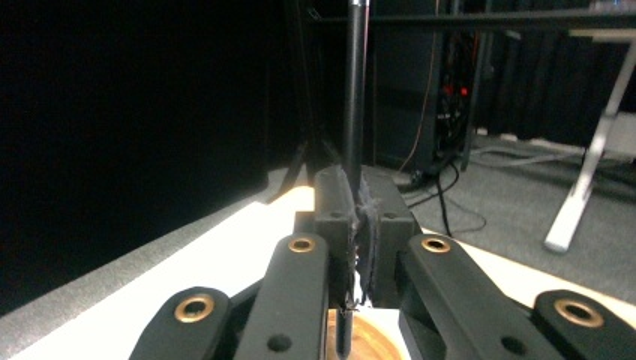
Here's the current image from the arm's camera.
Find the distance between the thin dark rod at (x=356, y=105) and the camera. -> 97mm.
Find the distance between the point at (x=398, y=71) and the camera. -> 1291mm.
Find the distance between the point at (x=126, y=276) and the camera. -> 1350mm.
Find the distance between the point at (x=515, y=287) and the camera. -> 335mm.
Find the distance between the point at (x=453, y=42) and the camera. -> 1280mm.
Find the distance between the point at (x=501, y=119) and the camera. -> 1872mm.
